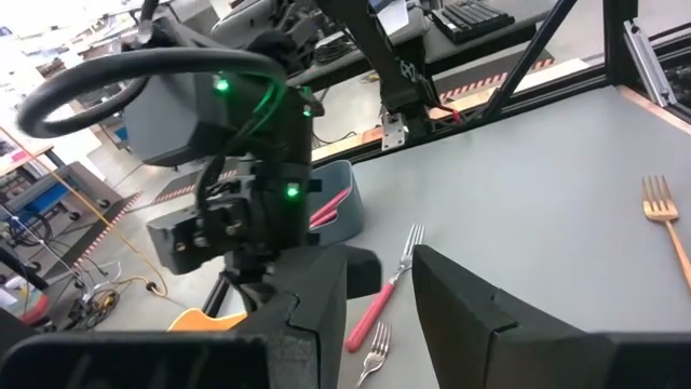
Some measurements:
> If the two objects switched spots, which would shift left in the camera's view, the gold fork located at <661, 211> or the red-handled fork located at <356, 338>?
the gold fork
> Sideways bump of the gold fork located at <661, 211> with the gripper: leading edge is left or right, camera view?
right
